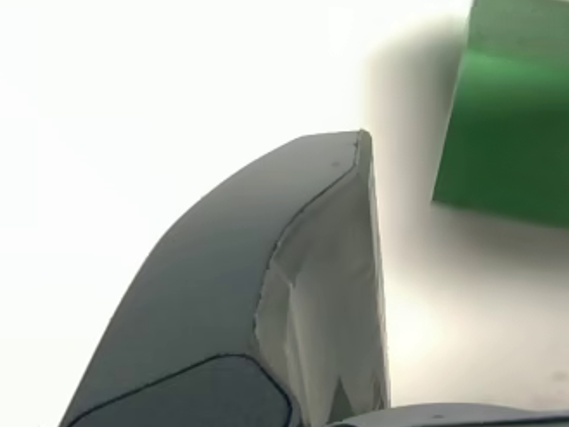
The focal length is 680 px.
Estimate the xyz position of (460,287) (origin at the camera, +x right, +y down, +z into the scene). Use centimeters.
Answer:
(5.9, 2.5, 21.9)

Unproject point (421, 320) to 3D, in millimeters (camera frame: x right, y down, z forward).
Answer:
(48, 37, 233)

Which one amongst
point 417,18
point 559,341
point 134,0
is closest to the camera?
point 417,18

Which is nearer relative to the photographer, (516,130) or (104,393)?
(104,393)

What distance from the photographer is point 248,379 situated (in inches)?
2.86

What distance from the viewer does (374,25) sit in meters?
0.174

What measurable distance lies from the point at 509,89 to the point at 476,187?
25 mm

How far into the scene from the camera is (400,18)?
0.170m

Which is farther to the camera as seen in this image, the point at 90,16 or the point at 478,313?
the point at 478,313

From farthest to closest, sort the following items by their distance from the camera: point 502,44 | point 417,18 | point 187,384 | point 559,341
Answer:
point 559,341 → point 417,18 → point 502,44 → point 187,384

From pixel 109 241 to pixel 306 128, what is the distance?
93 mm

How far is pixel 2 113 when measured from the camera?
228 millimetres

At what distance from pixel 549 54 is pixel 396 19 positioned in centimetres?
5.1

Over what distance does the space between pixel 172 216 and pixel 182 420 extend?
16.9cm

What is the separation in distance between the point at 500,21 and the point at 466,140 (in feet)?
0.091

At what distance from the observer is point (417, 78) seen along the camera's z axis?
0.179 metres

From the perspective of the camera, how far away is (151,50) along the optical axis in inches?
7.78

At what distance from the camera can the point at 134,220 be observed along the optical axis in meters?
0.242

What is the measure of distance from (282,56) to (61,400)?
0.216 metres

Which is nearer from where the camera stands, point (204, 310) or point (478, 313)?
point (204, 310)

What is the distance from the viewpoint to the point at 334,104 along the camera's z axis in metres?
0.191

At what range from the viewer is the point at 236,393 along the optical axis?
0.235ft

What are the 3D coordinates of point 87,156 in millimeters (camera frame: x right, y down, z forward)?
(-64, -19, 229)
